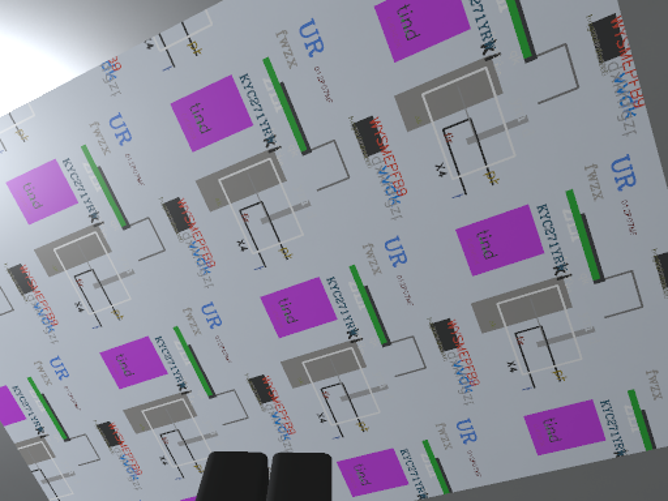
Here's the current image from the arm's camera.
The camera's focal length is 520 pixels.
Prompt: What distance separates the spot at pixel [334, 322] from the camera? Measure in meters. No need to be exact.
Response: I'd estimate 0.20m.

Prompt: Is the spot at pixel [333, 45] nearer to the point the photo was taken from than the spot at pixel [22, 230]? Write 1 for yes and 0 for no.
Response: 1

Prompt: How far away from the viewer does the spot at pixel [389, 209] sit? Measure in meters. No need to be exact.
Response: Around 0.19m.

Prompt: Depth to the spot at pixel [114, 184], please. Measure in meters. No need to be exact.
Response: The camera is 0.20m from the spot at pixel [114, 184].

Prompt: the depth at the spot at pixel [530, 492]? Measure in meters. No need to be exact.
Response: About 0.21m.

